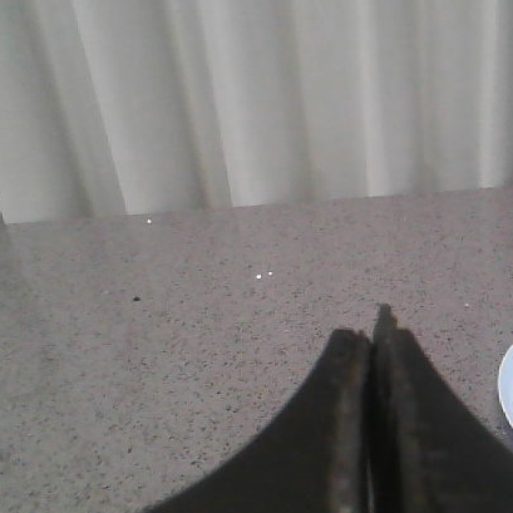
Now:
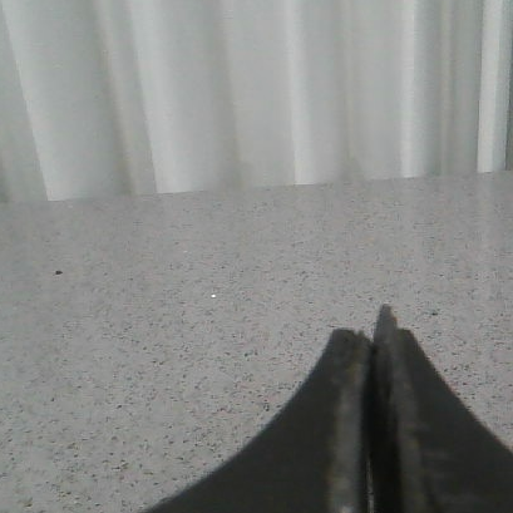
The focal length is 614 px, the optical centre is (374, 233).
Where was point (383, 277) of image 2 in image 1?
[462, 313]
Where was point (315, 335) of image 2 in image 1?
hidden
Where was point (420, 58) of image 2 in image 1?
[501, 63]
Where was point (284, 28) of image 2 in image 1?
[357, 37]
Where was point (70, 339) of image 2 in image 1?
[148, 378]
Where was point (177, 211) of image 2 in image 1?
[251, 228]
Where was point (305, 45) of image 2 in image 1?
[379, 54]
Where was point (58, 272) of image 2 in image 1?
[137, 298]
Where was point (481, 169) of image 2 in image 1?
out of view
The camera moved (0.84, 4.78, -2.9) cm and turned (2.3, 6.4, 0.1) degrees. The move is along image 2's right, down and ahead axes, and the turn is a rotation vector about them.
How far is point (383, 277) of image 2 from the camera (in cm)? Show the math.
Same point in image 1: (462, 313)
Lens distortion: small
Without the rotation = (462, 313) rotated by (-2.3, -6.4, -0.1) degrees = (393, 337)
Disparity in y = 337 - 277 = 60 px
Pixels from centre = 337 - 233 = 104 px
Depth = (focal length · move down - pixels from centre · move ahead) / disparity = (614 · 4.78 - 104 · (-2.9)) / 60 = (2934.92 - (-301.6)) / 60 = 3236.52 / 60 = 53.9 cm
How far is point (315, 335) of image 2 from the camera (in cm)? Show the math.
Same point in image 1: hidden, so can't triangulate
Depth ≈ 46.6 cm
